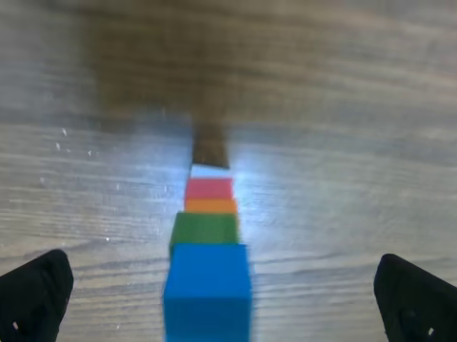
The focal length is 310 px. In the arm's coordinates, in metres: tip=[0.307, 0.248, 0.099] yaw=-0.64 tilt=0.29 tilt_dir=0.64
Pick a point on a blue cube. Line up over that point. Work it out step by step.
Blue cube: pixel (208, 288)
Spot straight below the gripper: (223, 249)
Gap right in the picture ≈ -0.004 m
Gap up in the picture ≈ -0.004 m
Picture right, in the arm's axes = (cos(yaw), sin(yaw)) = (cos(-0.64), sin(-0.64)) = (0.802, -0.597)
Picture up, in the arm's axes = (-sin(yaw), cos(yaw)) = (0.597, 0.802)
Move = gap right × picture right + gap up × picture up = -0.004 × (0.802, -0.597) + (-0.004) × (0.597, 0.802) = (-0.006, -0.001) m
New position = tip + move = (0.307, 0.248) + (-0.006, -0.001) = (0.301, 0.247) m
Length of the move = √((-0.006)² + (-0.001)²) = 0.006 m
Lined up before moving (within 0.02 m)? 0.006 < 0.02, so yes
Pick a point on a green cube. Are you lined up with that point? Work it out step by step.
Green cube: pixel (200, 228)
Spot straight below the gripper: (223, 249)
Gap right in the picture ≈ -0.009 m
Gap up in the picture ≈ -0.002 m
Picture right, in the arm's axes = (cos(yaw), sin(yaw)) = (cos(-0.64), sin(-0.64)) = (0.802, -0.597)
Picture up, in the arm's axes = (-sin(yaw), cos(yaw)) = (0.597, 0.802)
Move = gap right × picture right + gap up × picture up = -0.009 × (0.802, -0.597) + (-0.002) × (0.597, 0.802) = (-0.008, 0.004) m
New position = tip + move = (0.307, 0.248) + (-0.008, 0.004) = (0.299, 0.252) m
Length of the move = √((-0.008)² + 0.004²) = 0.009 m
Lined up (within 0.02 m)? 0.009 < 0.02, so yes
